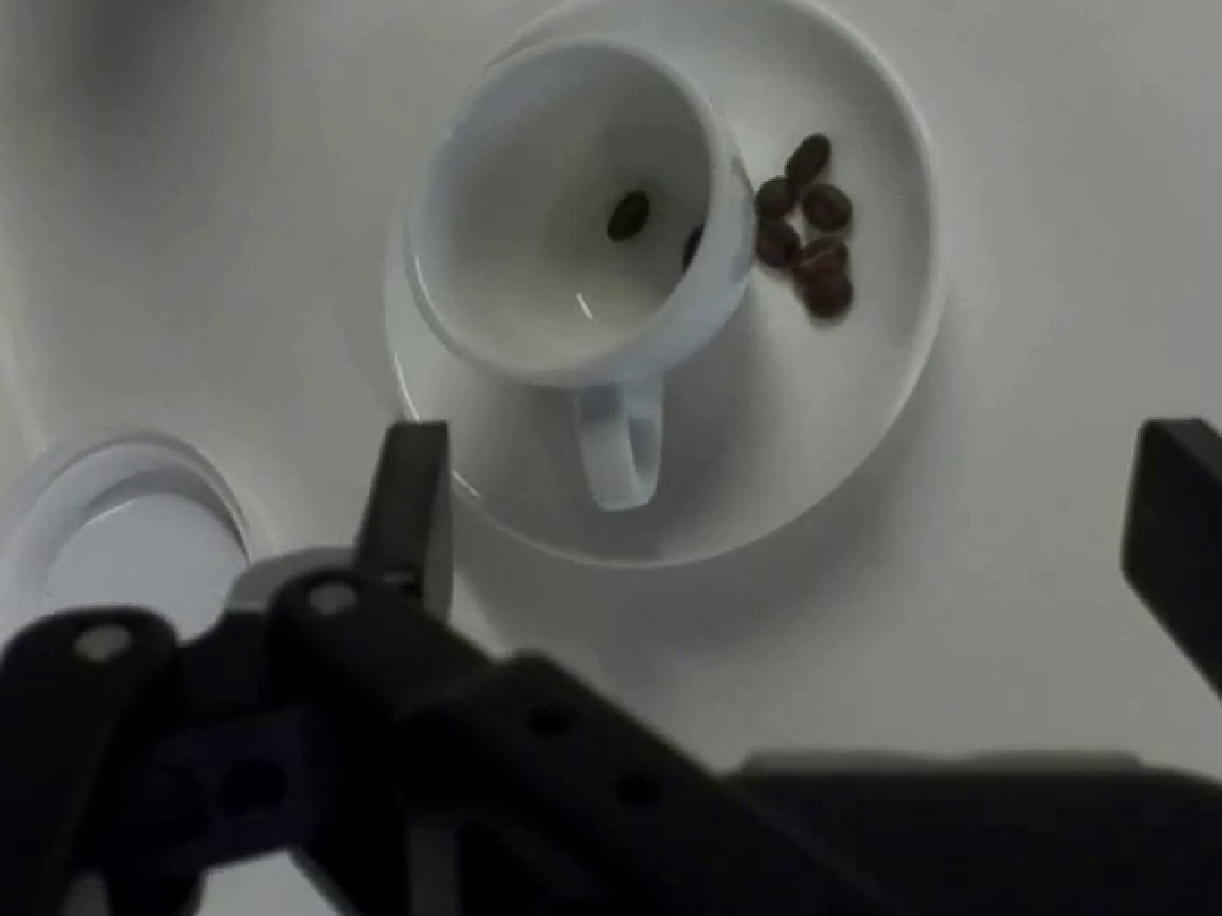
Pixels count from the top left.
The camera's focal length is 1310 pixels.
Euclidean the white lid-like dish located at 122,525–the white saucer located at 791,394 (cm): 17.8
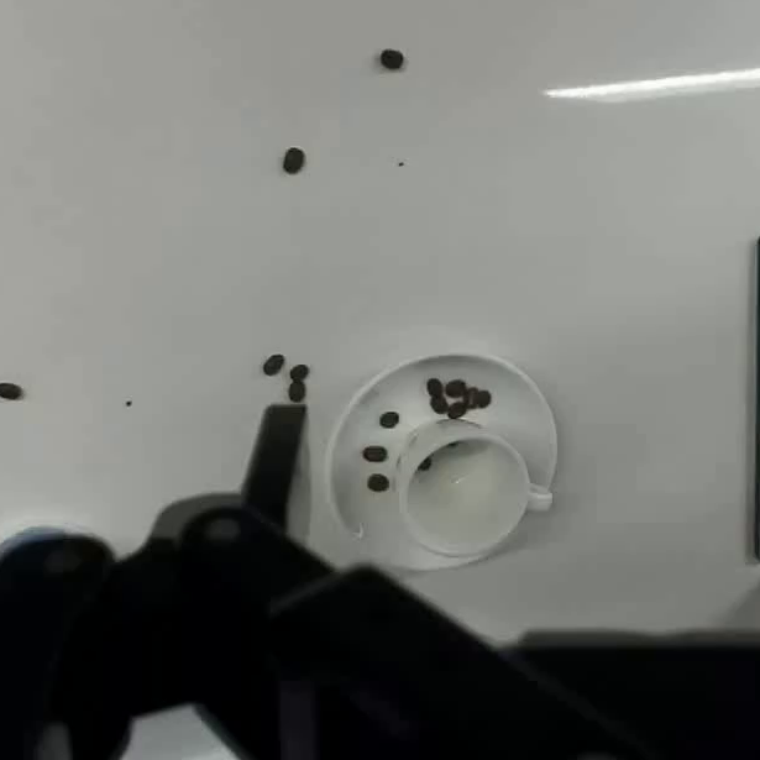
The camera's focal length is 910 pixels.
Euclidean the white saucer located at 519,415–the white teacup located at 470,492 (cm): 4.8
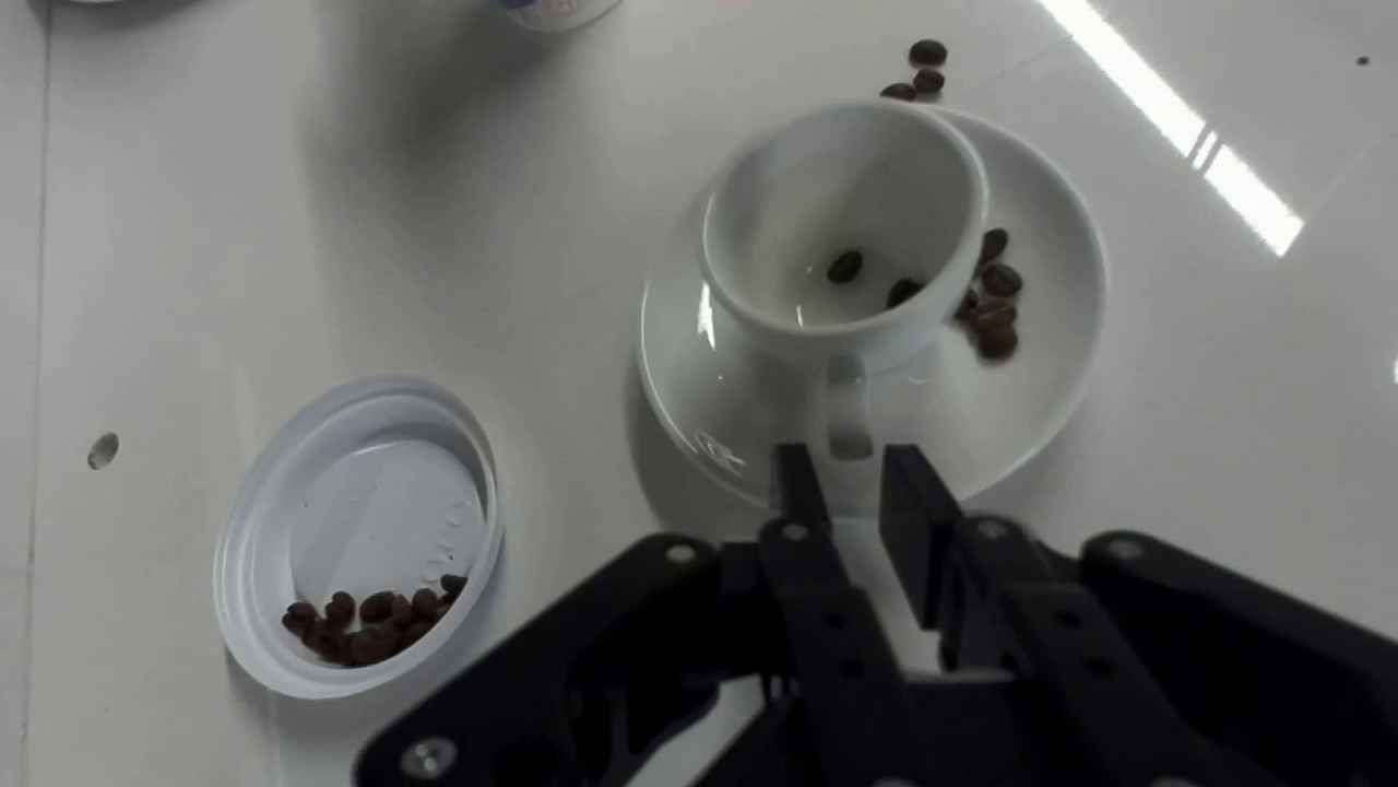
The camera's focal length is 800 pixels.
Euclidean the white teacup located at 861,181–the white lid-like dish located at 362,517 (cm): 17.9
